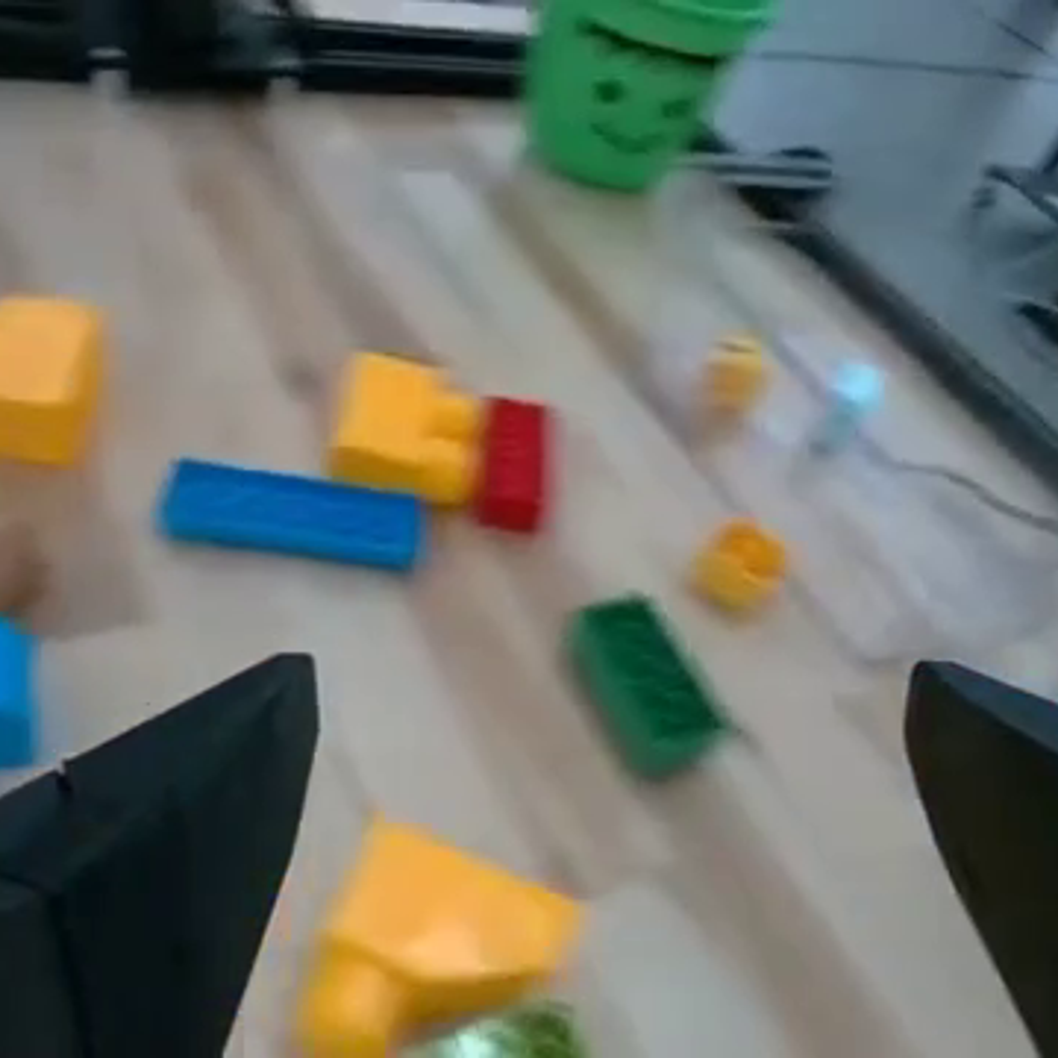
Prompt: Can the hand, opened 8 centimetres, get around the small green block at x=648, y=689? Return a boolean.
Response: true

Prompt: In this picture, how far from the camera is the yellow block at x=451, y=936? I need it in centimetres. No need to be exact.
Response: The yellow block at x=451, y=936 is at a depth of 25 centimetres.

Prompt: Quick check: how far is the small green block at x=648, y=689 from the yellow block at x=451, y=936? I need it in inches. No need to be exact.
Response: From the small green block at x=648, y=689 to the yellow block at x=451, y=936 it is 5 inches.

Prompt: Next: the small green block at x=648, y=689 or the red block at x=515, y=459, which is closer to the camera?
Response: In the depth comparison of the small green block at x=648, y=689 and the red block at x=515, y=459, the closer one is the small green block.

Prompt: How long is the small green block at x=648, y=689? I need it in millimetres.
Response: From one end to the other, the small green block at x=648, y=689 is roughly 68 millimetres.

